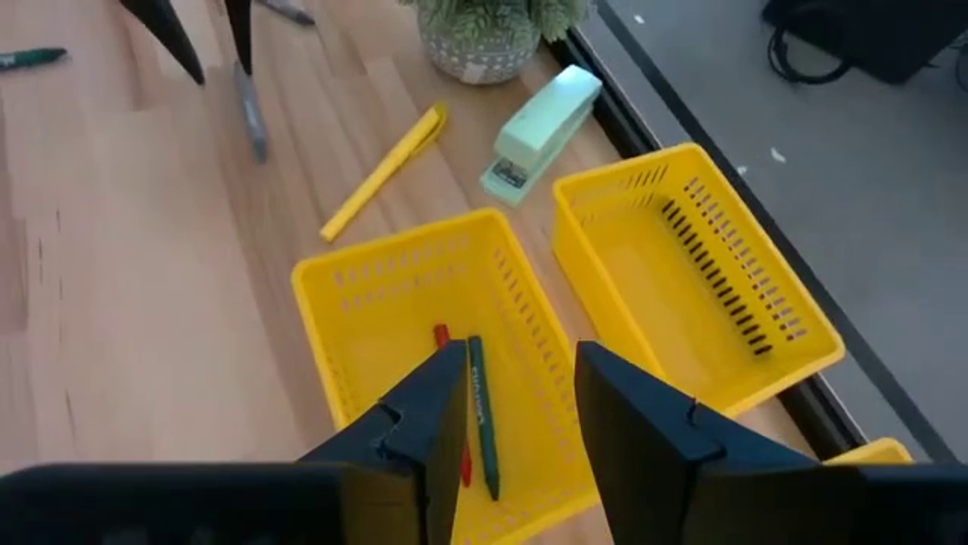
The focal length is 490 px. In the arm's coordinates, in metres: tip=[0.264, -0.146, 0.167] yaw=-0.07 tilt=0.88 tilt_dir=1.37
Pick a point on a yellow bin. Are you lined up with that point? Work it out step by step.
Yellow bin: at (397, 295)
Going straight down, the gripper lands at: (453, 471)
Offset right in the picture: about -0.037 m
Offset up in the picture: about 0.094 m
Picture right, in the arm's axes = (cos(yaw), sin(yaw)) = (cos(-0.07), sin(-0.07)) = (0.998, -0.070)
Picture up, in the arm's axes = (-sin(yaw), cos(yaw)) = (0.070, 0.998)
Move = offset right * picture right + offset up * picture up = -0.037 * (0.998, -0.070) + 0.094 * (0.070, 0.998) = (-0.030, 0.096) m
New position = tip + move = (0.264, -0.146) + (-0.030, 0.096) = (0.234, -0.050) m
Distance to move = sqrt((-0.030)^2 + 0.096^2) = 0.101 m
Lined up (within 0.02 m)? 0.101 >= 0.02, so no
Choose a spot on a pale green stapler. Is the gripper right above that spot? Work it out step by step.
Pale green stapler: at (537, 133)
Going straight down, the gripper lands at: (453, 471)
Offset right in the picture: about 0.041 m
Offset up in the picture: about 0.187 m
Picture right, in the arm's axes = (cos(yaw), sin(yaw)) = (cos(-0.07), sin(-0.07)) = (0.998, -0.070)
Picture up, in the arm's axes = (-sin(yaw), cos(yaw)) = (0.070, 0.998)
Move = offset right * picture right + offset up * picture up = 0.041 * (0.998, -0.070) + 0.187 * (0.070, 0.998) = (0.054, 0.184) m
New position = tip + move = (0.264, -0.146) + (0.054, 0.184) = (0.318, 0.038) m
Distance to move = sqrt(0.054^2 + 0.184^2) = 0.192 m
Lined up (within 0.02 m)? 0.192 >= 0.02, so no
